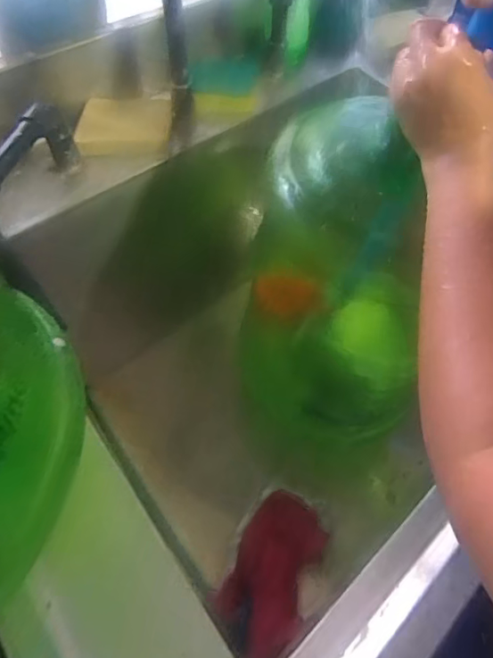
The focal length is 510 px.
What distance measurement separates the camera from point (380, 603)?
1.246 ft

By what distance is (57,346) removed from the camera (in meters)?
0.389

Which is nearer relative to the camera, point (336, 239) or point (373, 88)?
point (336, 239)

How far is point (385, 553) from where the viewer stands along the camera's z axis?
0.396 m

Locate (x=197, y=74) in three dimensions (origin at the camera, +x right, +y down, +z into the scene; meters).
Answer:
(-0.064, -0.331, 0.607)

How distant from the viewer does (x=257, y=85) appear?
63.2 centimetres

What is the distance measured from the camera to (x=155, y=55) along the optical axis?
57.1 cm

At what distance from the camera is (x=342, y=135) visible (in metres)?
0.414

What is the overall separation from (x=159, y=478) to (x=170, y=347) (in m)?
0.225

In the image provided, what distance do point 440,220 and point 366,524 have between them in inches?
20.12

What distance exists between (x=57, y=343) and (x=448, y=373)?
265mm

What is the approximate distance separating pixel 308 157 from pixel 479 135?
0.148 metres

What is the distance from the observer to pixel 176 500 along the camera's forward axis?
752 mm

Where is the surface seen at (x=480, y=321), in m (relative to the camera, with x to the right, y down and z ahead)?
(0.142, -0.008, 0.304)

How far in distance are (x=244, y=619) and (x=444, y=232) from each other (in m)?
0.504

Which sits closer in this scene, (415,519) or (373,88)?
(415,519)

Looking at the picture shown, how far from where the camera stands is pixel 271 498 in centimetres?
72.1

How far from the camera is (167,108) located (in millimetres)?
579

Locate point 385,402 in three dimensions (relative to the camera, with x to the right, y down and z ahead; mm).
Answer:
(172, 75, 644)

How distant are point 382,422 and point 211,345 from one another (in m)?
0.376
